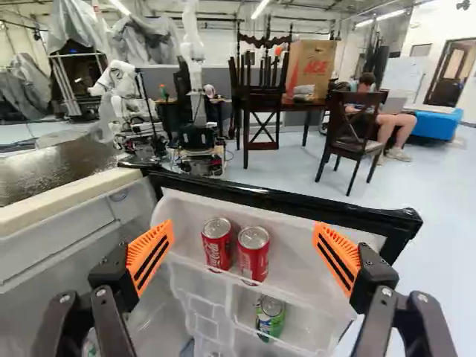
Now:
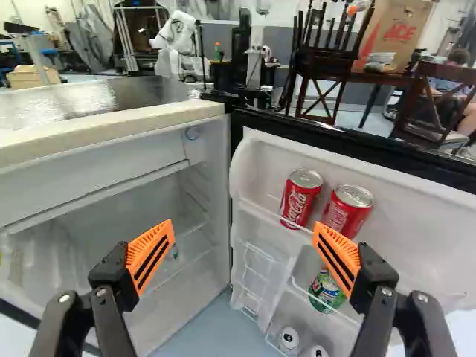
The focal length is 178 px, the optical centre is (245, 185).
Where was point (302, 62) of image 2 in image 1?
[240, 98]
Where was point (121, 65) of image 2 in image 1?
[61, 111]
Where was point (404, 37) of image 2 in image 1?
[320, 71]
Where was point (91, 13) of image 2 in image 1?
[24, 62]
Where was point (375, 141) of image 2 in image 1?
[254, 193]
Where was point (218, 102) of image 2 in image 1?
[134, 168]
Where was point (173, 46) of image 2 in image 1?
[114, 92]
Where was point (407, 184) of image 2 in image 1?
[287, 222]
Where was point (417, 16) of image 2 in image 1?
[326, 53]
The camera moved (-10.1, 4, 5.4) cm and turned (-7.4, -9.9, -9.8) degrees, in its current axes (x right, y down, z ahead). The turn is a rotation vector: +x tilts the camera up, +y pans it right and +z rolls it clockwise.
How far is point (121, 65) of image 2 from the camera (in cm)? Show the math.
In image 1: (61, 111)
Lens distortion: too large to triangulate
Depth by eye ≈ 537.2 cm
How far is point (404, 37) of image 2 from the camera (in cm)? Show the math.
In image 1: (320, 71)
Lens distortion: too large to triangulate
Depth by eye ≈ 167.7 cm
